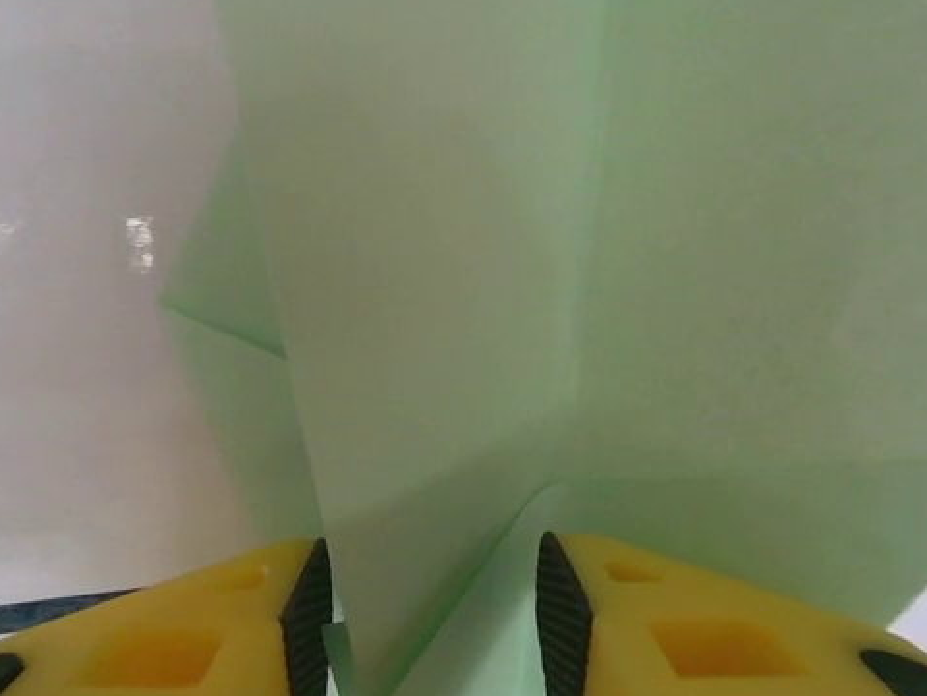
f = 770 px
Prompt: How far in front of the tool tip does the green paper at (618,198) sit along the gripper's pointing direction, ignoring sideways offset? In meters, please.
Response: It's 0.025 m.

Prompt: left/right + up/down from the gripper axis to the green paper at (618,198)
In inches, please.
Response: Move 0.9 in to the right and 1.6 in up.

